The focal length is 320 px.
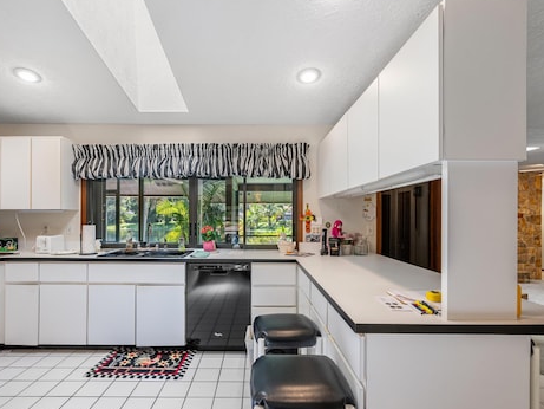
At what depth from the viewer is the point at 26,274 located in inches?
109

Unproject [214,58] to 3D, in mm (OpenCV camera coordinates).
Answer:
(-458, -1126, 2459)

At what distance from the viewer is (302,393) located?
3.65 feet

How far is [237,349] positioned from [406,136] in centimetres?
242

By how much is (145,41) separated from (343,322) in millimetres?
3283

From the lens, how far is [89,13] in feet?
7.57

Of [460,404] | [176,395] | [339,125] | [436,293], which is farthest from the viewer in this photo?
[339,125]

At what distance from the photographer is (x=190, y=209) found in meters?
3.54

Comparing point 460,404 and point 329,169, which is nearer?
point 460,404

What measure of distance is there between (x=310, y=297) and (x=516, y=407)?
122 cm

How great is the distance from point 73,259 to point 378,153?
9.13 feet

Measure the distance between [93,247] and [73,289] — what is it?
0.58 meters

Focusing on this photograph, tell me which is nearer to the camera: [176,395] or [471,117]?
[471,117]

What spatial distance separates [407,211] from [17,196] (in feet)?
12.5

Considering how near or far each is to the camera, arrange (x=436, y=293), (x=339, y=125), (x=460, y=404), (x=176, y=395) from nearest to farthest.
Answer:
(x=460, y=404), (x=436, y=293), (x=176, y=395), (x=339, y=125)

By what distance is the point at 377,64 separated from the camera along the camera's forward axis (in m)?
2.51

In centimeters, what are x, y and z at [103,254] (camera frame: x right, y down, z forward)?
(-170, 51, 303)

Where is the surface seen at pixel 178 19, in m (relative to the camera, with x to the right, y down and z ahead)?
(-0.62, -1.20, 2.06)

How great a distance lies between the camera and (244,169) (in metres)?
3.42

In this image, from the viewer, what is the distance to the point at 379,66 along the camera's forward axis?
2.53 metres

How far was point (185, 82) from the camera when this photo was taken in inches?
108

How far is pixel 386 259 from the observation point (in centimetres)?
298

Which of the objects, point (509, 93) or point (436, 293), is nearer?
point (509, 93)
